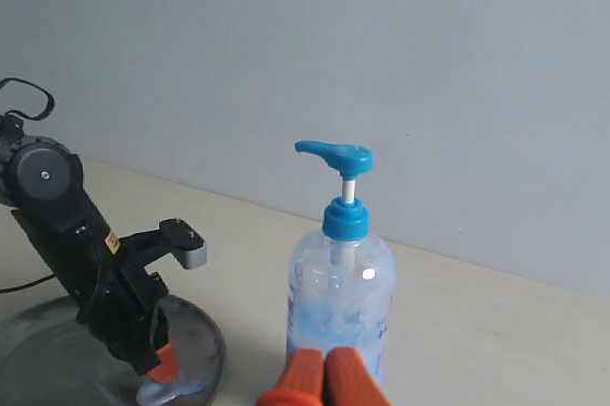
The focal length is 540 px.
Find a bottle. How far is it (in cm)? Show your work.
Position in the image: (339, 284)
Edge pixels: (291, 258), (396, 263)
Apparent size = sqrt((396 - 291)^2 + (263 - 258)^2) = 105 px
Physical size: about 8.3 cm
Depth = focal length * physical size / apparent size = 540 * 8.3 / 105 = 42.7 cm
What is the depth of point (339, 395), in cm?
9.5
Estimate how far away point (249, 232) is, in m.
0.803
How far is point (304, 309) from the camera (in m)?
0.422
